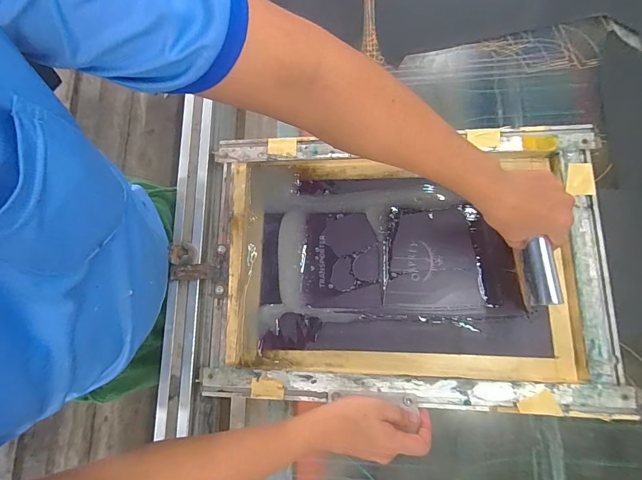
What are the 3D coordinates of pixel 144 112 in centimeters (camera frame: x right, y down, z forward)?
(-71.5, -51.6, 144.3)

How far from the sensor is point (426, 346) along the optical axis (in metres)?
0.52

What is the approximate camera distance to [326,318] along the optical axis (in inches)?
21.33

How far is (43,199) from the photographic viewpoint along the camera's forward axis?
7.99 inches

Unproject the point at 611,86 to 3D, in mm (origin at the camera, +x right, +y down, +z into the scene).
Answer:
(444, -235, 555)

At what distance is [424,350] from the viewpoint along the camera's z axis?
0.51 m

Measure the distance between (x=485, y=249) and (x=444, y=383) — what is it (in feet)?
0.65

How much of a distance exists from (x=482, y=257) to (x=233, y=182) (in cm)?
39.7

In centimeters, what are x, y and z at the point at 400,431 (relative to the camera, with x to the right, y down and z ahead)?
(9.2, 22.2, 41.9)

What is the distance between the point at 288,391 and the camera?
0.51m

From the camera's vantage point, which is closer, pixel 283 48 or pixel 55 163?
pixel 55 163

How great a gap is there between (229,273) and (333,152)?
9.78 inches

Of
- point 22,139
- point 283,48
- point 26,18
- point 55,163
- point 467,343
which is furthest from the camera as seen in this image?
point 467,343

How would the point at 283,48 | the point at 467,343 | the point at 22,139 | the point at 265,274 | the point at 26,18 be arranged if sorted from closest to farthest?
the point at 26,18 → the point at 22,139 → the point at 283,48 → the point at 467,343 → the point at 265,274

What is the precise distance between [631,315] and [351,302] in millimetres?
380

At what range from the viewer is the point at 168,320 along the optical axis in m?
0.54

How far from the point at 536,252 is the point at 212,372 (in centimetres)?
45.7

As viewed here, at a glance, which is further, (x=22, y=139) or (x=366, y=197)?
(x=366, y=197)

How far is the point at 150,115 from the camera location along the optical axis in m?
1.45

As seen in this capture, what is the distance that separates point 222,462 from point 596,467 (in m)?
0.47

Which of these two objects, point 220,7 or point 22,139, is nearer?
point 22,139

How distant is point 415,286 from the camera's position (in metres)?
0.54

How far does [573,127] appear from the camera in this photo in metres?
0.52
